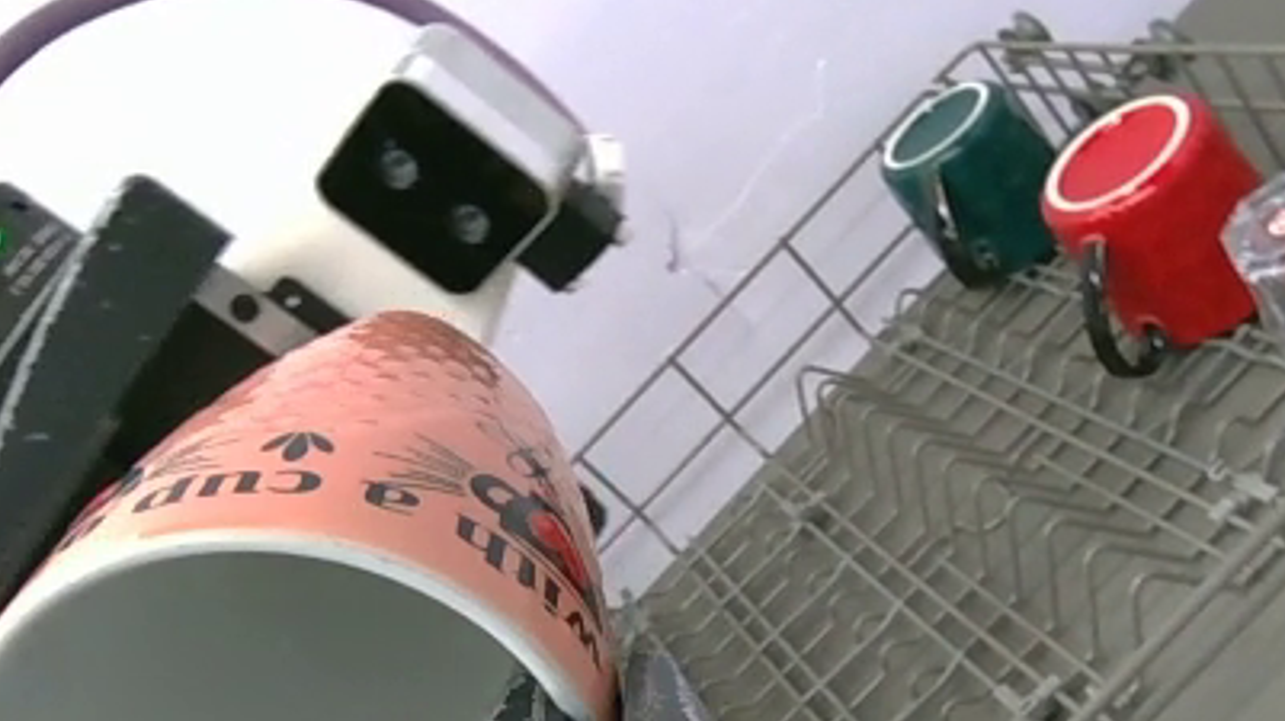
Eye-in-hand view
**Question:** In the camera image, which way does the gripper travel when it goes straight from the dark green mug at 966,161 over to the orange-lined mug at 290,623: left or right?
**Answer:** Left

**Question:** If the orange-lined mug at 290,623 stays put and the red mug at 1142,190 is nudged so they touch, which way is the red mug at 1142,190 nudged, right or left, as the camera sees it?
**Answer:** Left

